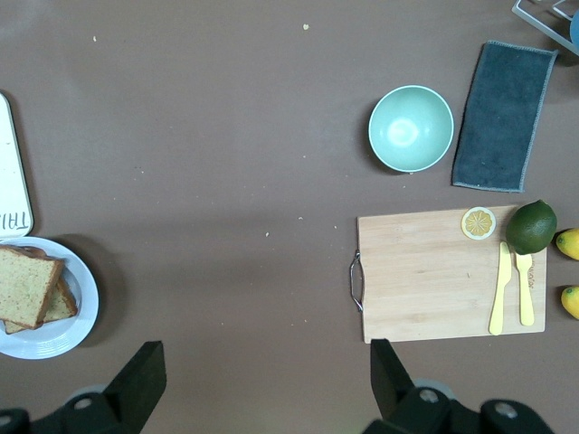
Depth of the plate at x=78, y=298 from the viewer? [millimetres] -> 634 mm.
From the viewpoint of this shot, is the surface at x=223, y=337 under 400 mm away? Yes or no? -> No.
Distance of the surface at x=488, y=201 from the lens? [millimetres] -> 612 mm.
Depth of the surface at x=419, y=178 from the viewer? [millimetres] -> 610 mm.
So how far is the surface at x=472, y=64 from the plate at x=78, y=298? [millimetres] -> 803 mm.
I'd like the distance from the camera to the surface at x=472, y=64. [millimetres] -> 579 mm.
